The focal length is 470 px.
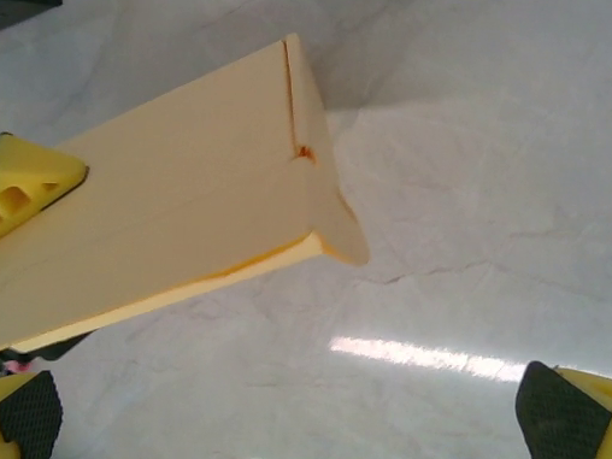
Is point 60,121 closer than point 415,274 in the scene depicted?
No

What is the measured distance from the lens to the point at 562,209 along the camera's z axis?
19.3cm

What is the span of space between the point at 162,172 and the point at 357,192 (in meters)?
0.105

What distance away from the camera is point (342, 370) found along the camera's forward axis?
0.270 metres

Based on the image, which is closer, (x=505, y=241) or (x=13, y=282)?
(x=13, y=282)

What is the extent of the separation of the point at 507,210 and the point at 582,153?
3.5 cm

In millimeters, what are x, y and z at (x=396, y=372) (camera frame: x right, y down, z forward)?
(47, 75, 251)

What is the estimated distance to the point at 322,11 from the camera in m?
0.228

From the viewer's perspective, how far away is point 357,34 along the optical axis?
0.725 feet

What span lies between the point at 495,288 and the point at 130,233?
0.157 metres

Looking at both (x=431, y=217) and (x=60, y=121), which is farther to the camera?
(x=60, y=121)

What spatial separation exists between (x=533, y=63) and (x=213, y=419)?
0.983ft

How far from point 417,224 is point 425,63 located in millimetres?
73

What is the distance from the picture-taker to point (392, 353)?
9.85 inches

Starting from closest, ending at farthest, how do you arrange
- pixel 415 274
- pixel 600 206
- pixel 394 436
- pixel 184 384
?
pixel 600 206 → pixel 415 274 → pixel 394 436 → pixel 184 384

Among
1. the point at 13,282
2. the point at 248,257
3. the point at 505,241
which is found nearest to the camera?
the point at 248,257

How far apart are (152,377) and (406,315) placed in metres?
0.231

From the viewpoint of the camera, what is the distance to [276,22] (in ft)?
0.795

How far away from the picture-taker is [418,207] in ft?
0.738

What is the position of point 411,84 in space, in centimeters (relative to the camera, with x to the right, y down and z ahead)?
(4.7, -6.5, 21.3)

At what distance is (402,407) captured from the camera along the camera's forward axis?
0.254m

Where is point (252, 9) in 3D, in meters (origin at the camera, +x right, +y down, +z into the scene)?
(-0.029, -0.118, 0.248)

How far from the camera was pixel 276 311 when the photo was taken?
11.30 inches
